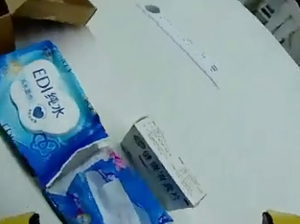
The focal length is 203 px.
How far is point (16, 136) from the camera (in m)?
0.20
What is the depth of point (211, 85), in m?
0.39
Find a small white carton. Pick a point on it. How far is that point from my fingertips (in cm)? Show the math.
Where the fingertips would meet: at (167, 209), depth ≈ 12.8 cm
Small white carton: at (163, 162), depth ≈ 21.9 cm
Forward = object depth − fingertip depth = 21.9 − 12.8 = 9.1 cm
Right of the fingertips ≈ 0.3 cm
Down from the fingertips ≈ -1.7 cm
Total distance = √(forward² + right² + down²) = √(9.1² + 0.3² + (-1.7)²) = 9.3 cm
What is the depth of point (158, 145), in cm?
22.6
